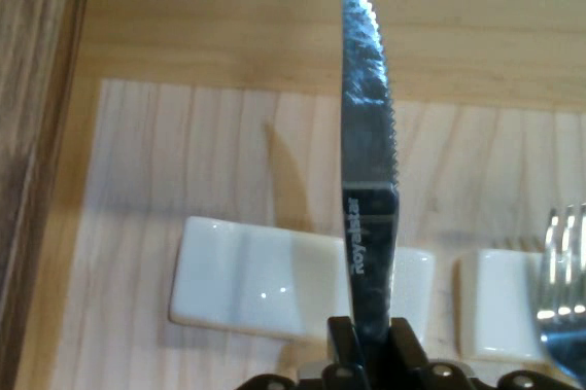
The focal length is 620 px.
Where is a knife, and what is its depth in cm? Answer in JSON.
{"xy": [370, 196], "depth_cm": 16.0}
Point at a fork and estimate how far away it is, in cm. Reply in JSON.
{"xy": [561, 285], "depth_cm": 24.7}
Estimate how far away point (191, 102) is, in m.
0.30
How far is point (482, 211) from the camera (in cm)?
27.7
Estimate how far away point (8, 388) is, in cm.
16.7
